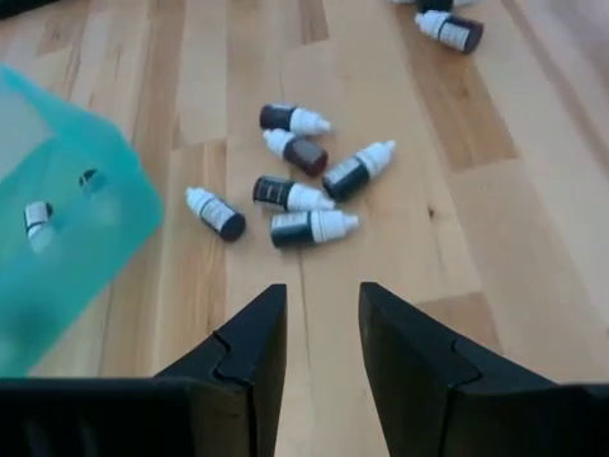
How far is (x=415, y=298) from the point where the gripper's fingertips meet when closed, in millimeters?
112

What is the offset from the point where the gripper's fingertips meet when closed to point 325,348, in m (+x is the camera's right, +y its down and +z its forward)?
(0.005, 0.040, 0.096)

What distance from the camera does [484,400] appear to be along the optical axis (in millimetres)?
52

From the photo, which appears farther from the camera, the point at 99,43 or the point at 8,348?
the point at 99,43

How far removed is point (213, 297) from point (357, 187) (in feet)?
0.341

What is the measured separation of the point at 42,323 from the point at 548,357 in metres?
0.261

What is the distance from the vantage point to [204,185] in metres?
0.279

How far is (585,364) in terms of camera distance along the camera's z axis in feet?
0.586

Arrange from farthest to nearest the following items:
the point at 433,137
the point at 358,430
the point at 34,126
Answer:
the point at 34,126
the point at 433,137
the point at 358,430

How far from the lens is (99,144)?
26.0 centimetres

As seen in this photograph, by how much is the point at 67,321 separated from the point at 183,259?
0.259 ft

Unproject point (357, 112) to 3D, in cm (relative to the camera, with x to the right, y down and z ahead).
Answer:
(3.6, -7.9, 28.2)

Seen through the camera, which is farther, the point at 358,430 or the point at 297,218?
the point at 297,218

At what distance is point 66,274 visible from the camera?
22.5 cm

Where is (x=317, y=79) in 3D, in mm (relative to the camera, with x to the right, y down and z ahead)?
(10, -111, 306)

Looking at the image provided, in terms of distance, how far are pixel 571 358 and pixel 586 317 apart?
0.068ft

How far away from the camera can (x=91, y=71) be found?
384mm

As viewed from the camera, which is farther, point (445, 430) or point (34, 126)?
point (34, 126)

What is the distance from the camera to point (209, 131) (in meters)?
0.305

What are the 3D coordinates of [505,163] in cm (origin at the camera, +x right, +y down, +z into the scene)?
(11.4, -3.7, 23.7)

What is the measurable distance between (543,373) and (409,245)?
0.084 meters

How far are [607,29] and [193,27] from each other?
32.4cm

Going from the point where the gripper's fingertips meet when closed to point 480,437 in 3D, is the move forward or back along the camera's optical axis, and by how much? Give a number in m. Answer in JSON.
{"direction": "back", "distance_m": 0.058}

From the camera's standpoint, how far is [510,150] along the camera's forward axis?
0.240m

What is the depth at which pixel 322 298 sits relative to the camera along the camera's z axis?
0.219m

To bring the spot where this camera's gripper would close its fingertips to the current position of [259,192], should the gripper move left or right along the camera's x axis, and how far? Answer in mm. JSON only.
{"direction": "left", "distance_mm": 33}

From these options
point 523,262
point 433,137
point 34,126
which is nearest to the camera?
point 523,262
